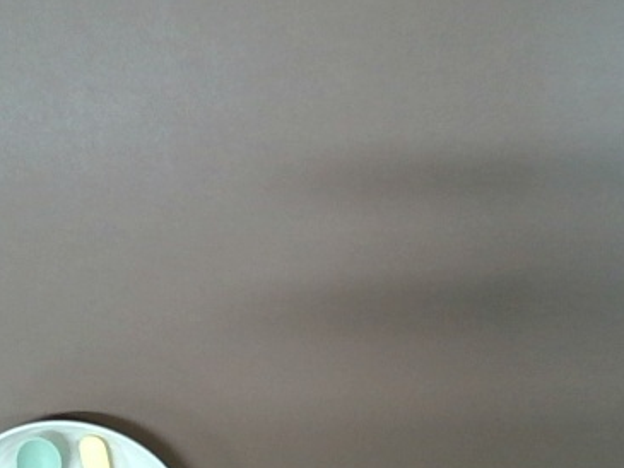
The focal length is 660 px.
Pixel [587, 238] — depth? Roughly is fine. Approximately 50 centimetres.
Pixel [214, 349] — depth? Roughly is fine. Approximately 50 centimetres.
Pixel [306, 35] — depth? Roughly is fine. Approximately 47 centimetres.
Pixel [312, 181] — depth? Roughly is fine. Approximately 49 centimetres.
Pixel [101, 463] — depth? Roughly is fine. Approximately 50 centimetres.
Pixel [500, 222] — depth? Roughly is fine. Approximately 50 centimetres.
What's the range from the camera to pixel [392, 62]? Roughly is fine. Approximately 48 centimetres.
